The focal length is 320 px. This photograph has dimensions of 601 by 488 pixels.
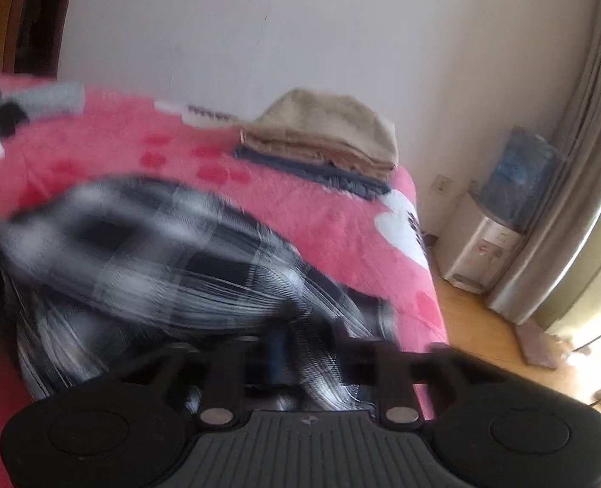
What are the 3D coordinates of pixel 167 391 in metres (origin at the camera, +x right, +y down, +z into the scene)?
(-0.033, 0.036, 0.067)

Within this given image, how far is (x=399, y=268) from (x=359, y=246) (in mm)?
50

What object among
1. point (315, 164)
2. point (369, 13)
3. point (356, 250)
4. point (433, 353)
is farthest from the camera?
point (369, 13)

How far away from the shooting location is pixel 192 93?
1.31 meters

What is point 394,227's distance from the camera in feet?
1.35

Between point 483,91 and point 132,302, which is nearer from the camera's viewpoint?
point 132,302

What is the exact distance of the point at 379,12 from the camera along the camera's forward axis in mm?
1014

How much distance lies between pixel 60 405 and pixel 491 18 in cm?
156.8

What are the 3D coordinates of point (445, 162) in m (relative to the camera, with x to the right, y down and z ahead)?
(0.669, -0.380, 1.330)

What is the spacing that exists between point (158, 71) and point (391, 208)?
4.542ft

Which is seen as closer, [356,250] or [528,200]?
[356,250]

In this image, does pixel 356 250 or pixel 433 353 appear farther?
pixel 356 250

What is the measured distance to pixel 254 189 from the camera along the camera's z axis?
379mm

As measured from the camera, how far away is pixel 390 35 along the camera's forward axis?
41.85 inches

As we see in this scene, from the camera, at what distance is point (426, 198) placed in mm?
1443

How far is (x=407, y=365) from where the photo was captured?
0.08 m

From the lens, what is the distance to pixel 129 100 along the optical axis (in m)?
0.58

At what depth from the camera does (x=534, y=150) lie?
1.00 meters

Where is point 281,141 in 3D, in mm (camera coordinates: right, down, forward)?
(-26, -144, 429)

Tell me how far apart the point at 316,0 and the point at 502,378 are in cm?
141.2

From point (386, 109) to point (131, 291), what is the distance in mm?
1353

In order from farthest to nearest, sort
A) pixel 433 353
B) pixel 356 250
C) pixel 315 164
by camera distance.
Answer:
1. pixel 315 164
2. pixel 356 250
3. pixel 433 353

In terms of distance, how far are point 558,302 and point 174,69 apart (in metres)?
2.22
